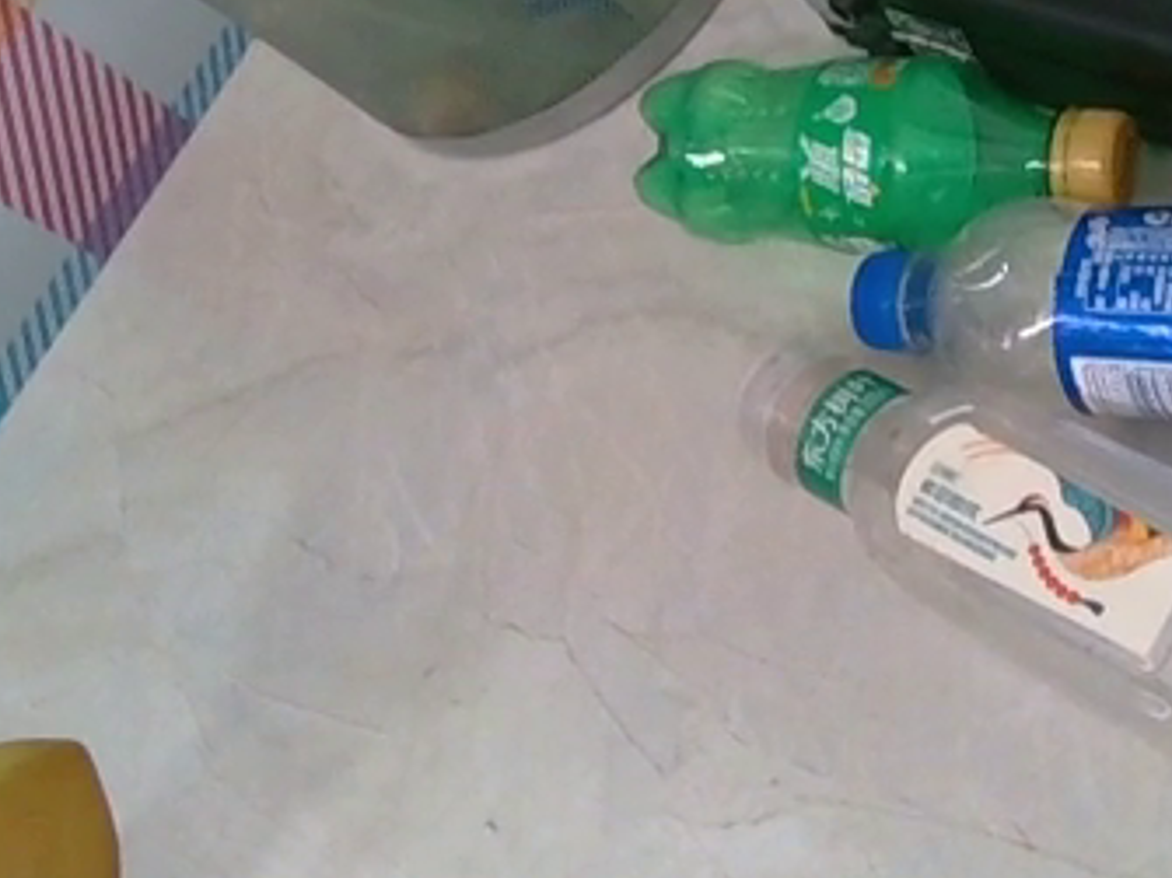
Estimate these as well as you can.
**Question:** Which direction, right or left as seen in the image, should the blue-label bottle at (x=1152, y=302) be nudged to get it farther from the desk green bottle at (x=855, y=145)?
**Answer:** right

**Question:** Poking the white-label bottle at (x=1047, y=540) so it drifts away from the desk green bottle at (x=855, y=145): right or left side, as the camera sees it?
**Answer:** left

